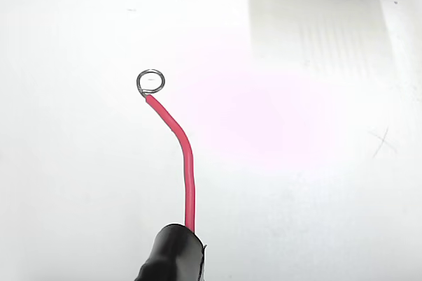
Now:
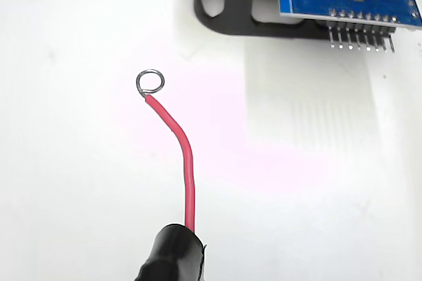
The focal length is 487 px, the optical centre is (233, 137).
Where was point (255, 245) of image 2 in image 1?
[264, 174]
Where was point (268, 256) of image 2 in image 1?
[279, 186]
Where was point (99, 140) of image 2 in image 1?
[92, 66]
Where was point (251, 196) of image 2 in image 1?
[259, 120]
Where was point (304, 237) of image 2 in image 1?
[319, 164]
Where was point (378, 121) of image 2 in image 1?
[392, 46]
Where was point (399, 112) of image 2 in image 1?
[412, 38]
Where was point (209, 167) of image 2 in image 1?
[212, 89]
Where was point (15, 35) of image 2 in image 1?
out of view
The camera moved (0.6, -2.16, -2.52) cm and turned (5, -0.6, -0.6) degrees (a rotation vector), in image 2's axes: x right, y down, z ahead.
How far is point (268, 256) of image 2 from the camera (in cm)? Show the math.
Same point in image 1: (279, 186)
Lens distortion: too large to triangulate
Depth by eye ~ 27.0 cm
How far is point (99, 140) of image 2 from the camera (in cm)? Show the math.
Same point in image 1: (92, 66)
Lens distortion: too large to triangulate
Depth by eye ~ 30.6 cm
